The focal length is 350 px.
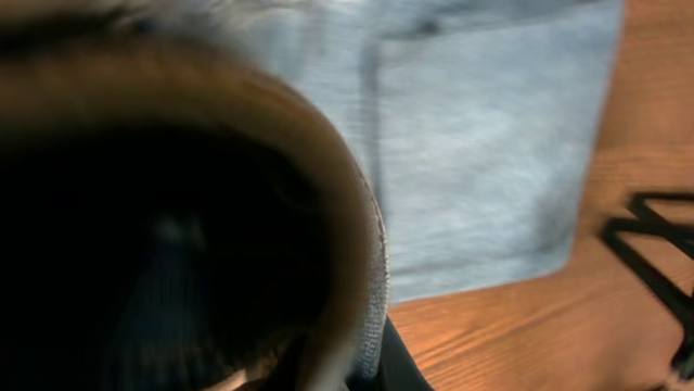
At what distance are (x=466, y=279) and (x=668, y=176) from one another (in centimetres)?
26.7

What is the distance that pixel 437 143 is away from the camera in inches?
10.23

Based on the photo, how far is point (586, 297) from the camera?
1.280ft

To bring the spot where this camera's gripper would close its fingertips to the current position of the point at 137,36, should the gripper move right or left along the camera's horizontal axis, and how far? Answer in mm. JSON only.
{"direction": "left", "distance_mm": 109}

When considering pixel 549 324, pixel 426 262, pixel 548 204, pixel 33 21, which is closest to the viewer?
pixel 33 21

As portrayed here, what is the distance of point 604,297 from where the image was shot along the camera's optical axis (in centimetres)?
40.3

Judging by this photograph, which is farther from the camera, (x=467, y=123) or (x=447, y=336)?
(x=447, y=336)

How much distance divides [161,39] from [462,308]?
30.9cm

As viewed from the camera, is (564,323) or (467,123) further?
(564,323)

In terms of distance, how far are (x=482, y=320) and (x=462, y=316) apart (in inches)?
1.06

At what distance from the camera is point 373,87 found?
0.230 metres

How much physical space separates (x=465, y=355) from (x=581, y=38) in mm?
299

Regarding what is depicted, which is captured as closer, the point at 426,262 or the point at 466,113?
the point at 466,113

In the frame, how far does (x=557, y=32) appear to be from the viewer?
0.269 metres

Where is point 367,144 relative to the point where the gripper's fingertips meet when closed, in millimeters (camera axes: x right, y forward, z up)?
(14, 145, 69)

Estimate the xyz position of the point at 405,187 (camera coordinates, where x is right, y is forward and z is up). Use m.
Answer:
(0.042, 0.261, 0.007)

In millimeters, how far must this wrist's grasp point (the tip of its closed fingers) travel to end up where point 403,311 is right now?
218

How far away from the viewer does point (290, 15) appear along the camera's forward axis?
20.0 centimetres

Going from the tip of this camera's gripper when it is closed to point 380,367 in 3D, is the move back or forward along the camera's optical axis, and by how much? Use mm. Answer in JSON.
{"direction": "back", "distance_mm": 32}

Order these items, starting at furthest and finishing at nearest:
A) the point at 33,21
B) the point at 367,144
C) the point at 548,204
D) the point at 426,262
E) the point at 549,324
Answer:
1. the point at 549,324
2. the point at 548,204
3. the point at 426,262
4. the point at 367,144
5. the point at 33,21

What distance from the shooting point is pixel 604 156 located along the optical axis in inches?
13.04

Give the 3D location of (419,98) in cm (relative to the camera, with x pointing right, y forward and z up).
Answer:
(4.9, 24.4, 6.8)

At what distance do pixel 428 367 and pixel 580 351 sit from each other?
223 mm

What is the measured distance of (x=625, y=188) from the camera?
1.170ft

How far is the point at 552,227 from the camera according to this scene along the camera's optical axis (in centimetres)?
33.4

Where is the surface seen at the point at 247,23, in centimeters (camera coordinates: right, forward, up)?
(-5.6, 19.4, 9.6)

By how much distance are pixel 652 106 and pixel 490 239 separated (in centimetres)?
20.9
